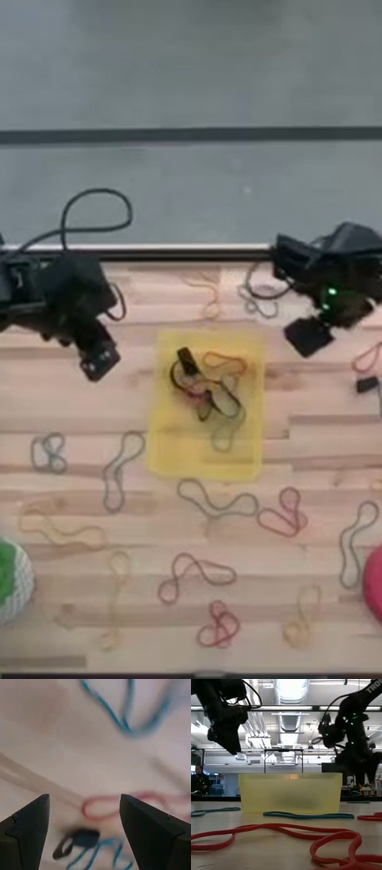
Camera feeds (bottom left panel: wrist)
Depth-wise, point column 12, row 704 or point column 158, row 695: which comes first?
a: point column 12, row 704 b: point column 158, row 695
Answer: a
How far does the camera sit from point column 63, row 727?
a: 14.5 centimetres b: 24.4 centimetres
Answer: a
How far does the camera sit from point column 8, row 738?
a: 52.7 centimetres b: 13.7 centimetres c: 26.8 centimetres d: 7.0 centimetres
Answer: b
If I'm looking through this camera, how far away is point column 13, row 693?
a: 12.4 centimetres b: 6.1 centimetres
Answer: a
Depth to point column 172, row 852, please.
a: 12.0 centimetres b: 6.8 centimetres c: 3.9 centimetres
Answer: b
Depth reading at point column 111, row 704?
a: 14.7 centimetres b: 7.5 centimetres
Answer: a
